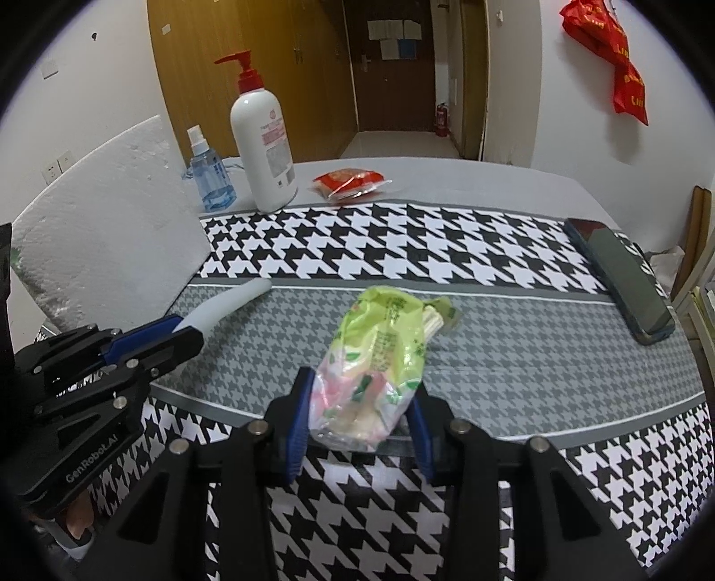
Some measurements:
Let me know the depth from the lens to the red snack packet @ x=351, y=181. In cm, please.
27.6

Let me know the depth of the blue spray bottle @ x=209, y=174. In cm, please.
30.1

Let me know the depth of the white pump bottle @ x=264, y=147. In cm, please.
24.1

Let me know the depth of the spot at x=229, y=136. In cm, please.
112.5

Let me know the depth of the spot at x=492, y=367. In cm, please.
14.8

